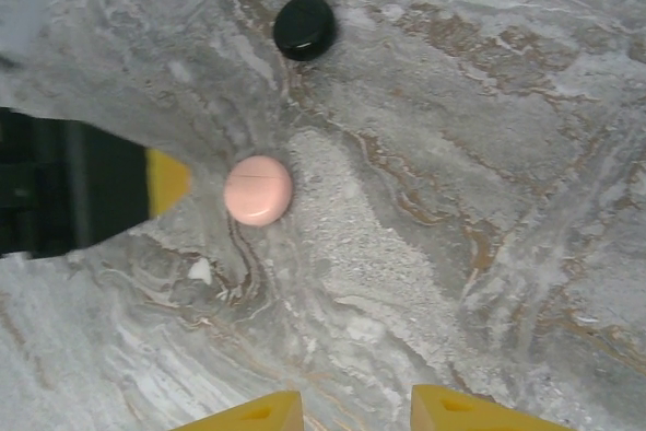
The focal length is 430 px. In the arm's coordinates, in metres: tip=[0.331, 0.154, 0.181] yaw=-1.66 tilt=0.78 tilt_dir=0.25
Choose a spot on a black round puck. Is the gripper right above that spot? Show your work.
Black round puck: pixel (304, 25)
Where the gripper would land: (445, 377)
Error right in the image ≈ -0.082 m
Error up in the image ≈ 0.244 m
Image right, in the arm's axes = (cos(yaw), sin(yaw)) = (cos(-1.66), sin(-1.66)) = (-0.089, -0.996)
Image up, in the arm's axes = (-sin(yaw), cos(yaw)) = (0.996, -0.089)
Move = error right × image right + error up × image up = -0.082 × (-0.089, -0.996) + 0.244 × (0.996, -0.089) = (0.250, 0.060) m
Goal = tip + move = (0.331, 0.154) + (0.250, 0.060) = (0.581, 0.214) m
Length of the move = √(0.250² + 0.060²) = 0.257 m
Lined up (within 0.02 m)? 0.257 ≥ 0.02, so no
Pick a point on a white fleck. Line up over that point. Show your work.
White fleck: pixel (200, 271)
Where the gripper would land: (445, 377)
Error right in the image ≈ -0.173 m
Error up in the image ≈ 0.074 m
Image right, in the arm's axes = (cos(yaw), sin(yaw)) = (cos(-1.66), sin(-1.66)) = (-0.089, -0.996)
Image up, in the arm's axes = (-sin(yaw), cos(yaw)) = (0.996, -0.089)
Move = error right × image right + error up × image up = -0.173 × (-0.089, -0.996) + 0.074 × (0.996, -0.089) = (0.089, 0.166) m
Goal = tip + move = (0.331, 0.154) + (0.089, 0.166) = (0.420, 0.320) m
Length of the move = √(0.089² + 0.166²) = 0.188 m
Lined up already (within 0.02 m)? 0.188 ≥ 0.02, so no
